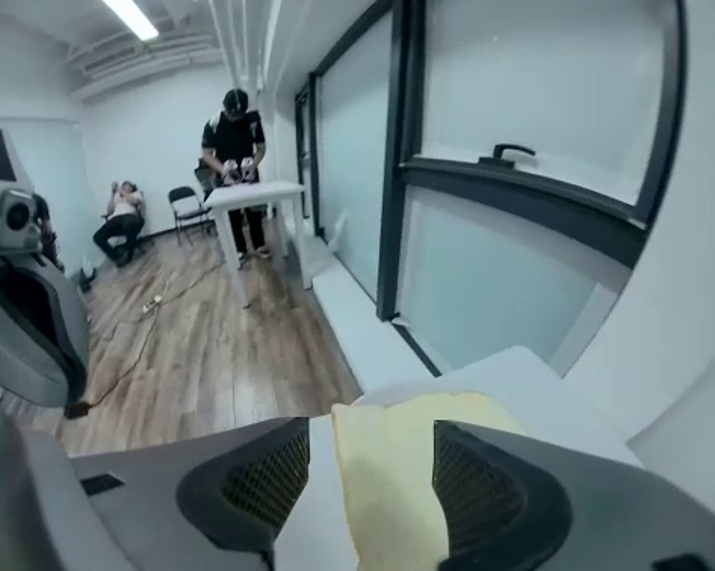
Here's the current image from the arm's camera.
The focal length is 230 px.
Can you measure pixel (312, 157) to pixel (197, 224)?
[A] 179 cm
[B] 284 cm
B
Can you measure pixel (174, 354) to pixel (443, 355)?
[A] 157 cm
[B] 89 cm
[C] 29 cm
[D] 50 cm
A
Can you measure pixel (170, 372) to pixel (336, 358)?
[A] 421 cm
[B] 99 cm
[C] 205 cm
B
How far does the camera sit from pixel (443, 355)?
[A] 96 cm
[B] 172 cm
A
